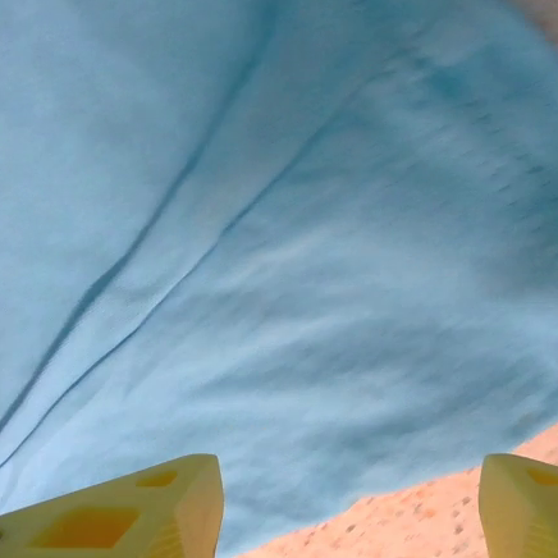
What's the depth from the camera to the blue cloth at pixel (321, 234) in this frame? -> approx. 4.8 inches
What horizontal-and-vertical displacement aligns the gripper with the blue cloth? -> left by 0.3 inches and up by 1.2 inches
